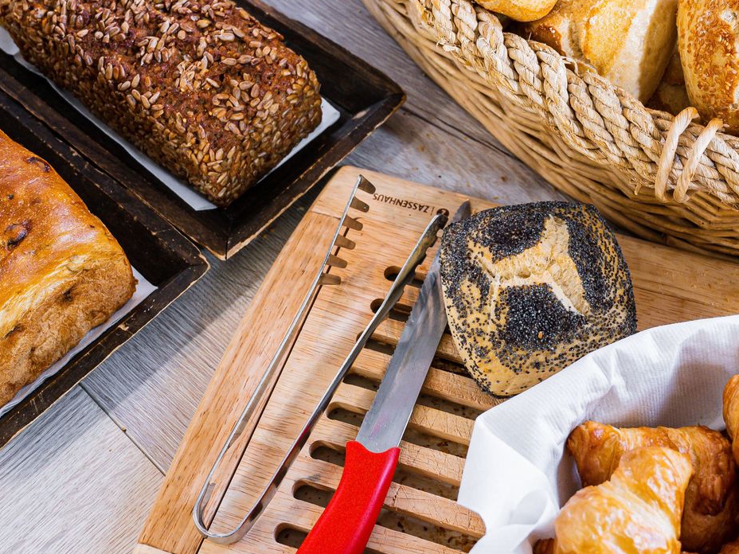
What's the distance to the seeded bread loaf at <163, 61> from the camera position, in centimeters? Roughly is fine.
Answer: Looks like 54 cm.
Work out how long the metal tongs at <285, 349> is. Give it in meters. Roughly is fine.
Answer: Probably 0.19 m.
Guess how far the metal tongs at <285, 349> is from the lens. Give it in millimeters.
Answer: About 512 mm from the camera.
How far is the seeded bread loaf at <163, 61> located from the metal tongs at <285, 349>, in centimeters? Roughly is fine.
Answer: Looks like 16 cm.
